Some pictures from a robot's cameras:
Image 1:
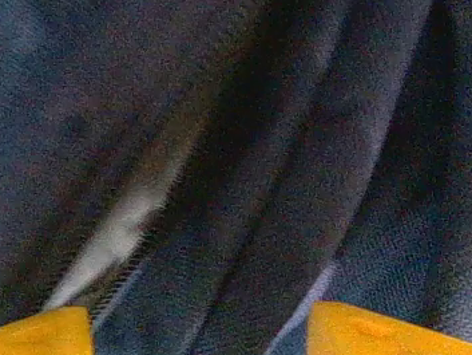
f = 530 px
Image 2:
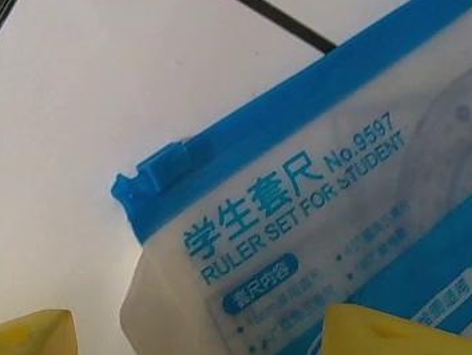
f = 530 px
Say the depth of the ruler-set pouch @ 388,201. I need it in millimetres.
134 mm.
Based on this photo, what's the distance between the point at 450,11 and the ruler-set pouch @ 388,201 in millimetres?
Just about 56 mm.
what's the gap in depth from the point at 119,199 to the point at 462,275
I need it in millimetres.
My estimate is 28 mm.
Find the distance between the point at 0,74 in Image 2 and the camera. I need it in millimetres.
About 105 mm.
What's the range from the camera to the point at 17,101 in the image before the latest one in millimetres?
Close to 89 mm.
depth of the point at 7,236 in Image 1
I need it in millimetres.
Maybe 91 mm.
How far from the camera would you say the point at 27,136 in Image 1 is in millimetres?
The depth is 89 mm.
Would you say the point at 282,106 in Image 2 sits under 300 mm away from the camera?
yes
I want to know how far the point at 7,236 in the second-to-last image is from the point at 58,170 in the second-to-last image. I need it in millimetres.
approx 15 mm
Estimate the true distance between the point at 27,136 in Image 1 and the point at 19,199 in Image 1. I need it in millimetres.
11 mm
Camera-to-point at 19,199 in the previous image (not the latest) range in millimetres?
Its depth is about 89 mm.
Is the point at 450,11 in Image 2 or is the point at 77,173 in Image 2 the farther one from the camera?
The point at 450,11 in Image 2.
